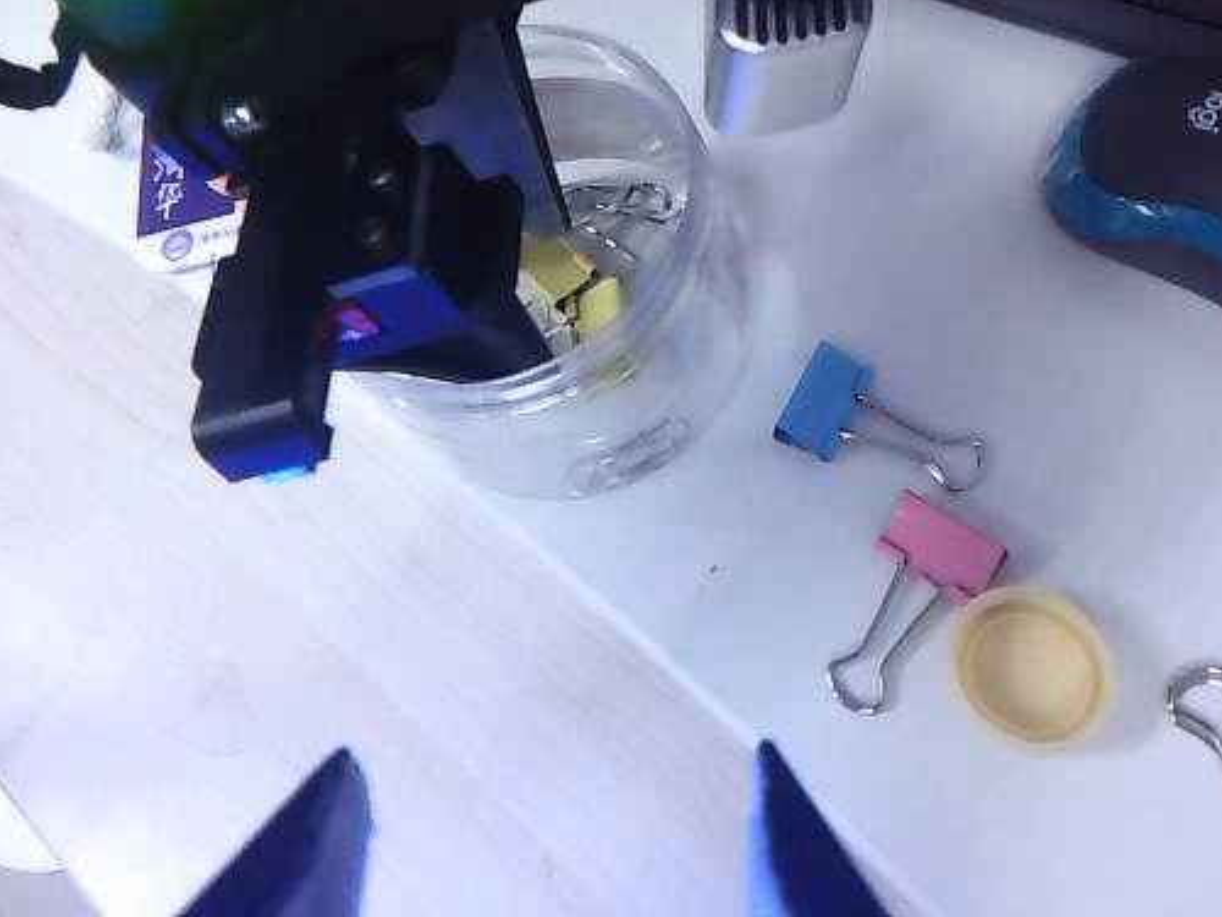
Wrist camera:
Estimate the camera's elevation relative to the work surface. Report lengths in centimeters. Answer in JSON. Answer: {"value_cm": 26}
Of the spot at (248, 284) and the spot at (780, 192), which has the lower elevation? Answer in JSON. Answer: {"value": "spot at (780, 192)"}
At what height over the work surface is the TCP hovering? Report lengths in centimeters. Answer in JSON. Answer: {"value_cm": 16}
